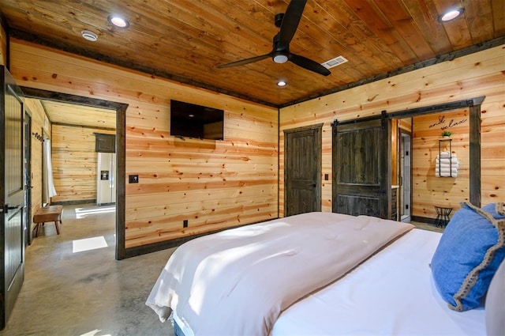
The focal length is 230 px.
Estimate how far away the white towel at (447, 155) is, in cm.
486.7
